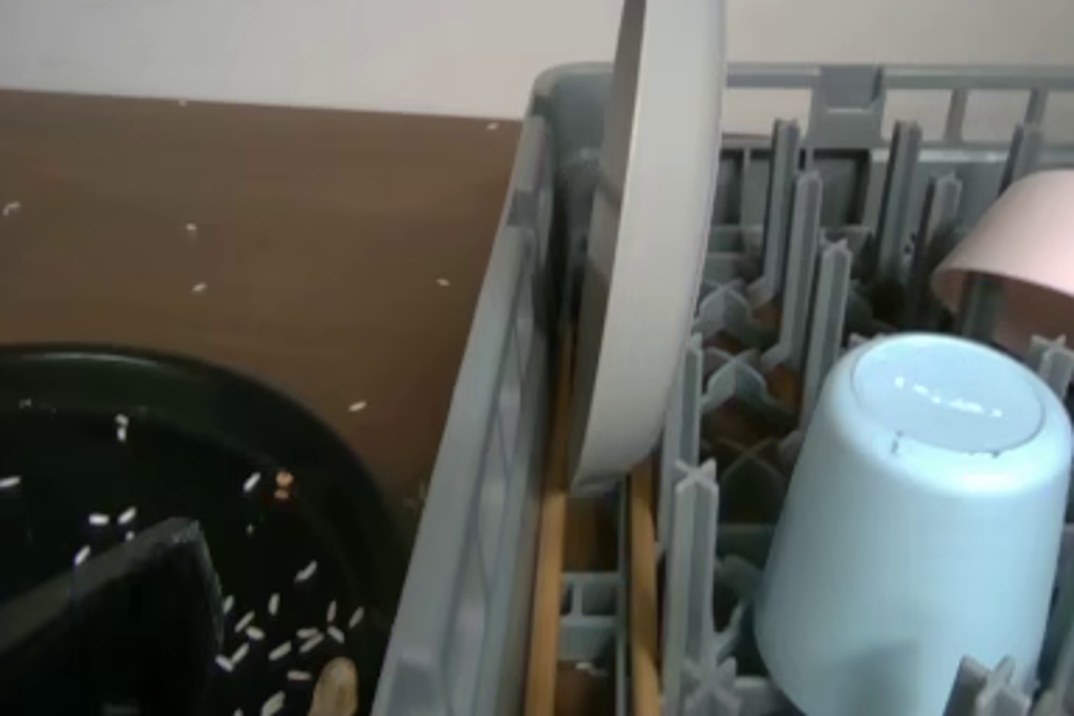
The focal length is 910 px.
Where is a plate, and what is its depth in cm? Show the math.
Pixel: (655, 188)
Endpoints: (613, 191), (710, 200)
Apparent span = sqrt((710 - 613)**2 + (200 - 191)**2) = 97 px
Actual span ~ 1.9 cm
Depth = focal length * actual span / apparent span = 910 * 1.9 / 97 = 17.8 cm
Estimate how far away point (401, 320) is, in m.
0.440
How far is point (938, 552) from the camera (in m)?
0.199
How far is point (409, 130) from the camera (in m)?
0.637
